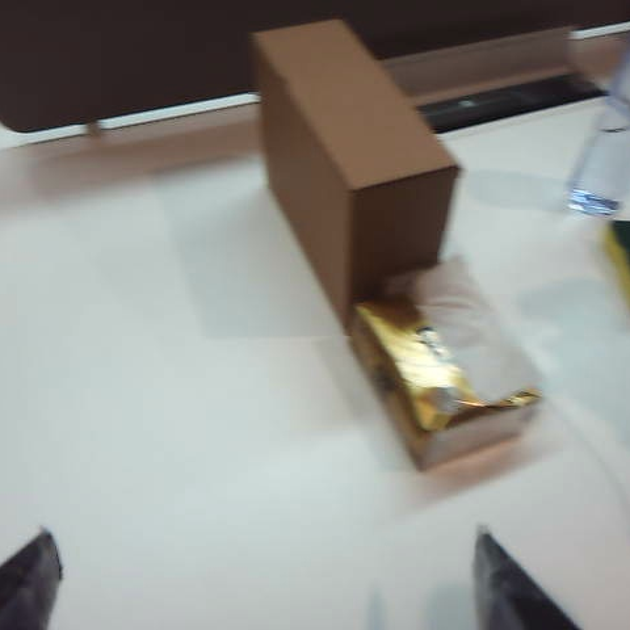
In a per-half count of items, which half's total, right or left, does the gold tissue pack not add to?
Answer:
left
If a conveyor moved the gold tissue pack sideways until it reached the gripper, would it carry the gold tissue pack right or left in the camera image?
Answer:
left
